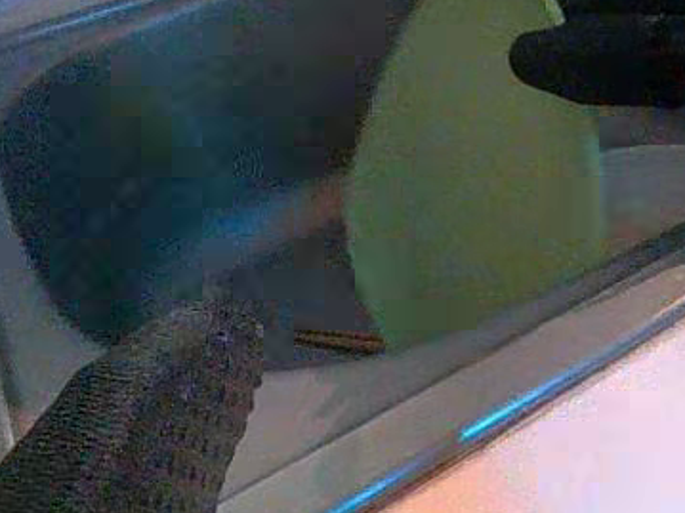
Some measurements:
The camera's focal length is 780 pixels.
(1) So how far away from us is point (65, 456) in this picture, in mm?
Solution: 68 millimeters
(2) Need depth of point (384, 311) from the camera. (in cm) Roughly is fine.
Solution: 41 centimeters
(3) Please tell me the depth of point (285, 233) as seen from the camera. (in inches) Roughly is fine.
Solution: 22 inches
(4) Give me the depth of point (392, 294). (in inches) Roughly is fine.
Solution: 16 inches
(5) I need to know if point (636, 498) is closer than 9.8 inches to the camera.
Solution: yes
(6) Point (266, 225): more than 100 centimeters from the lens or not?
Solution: no
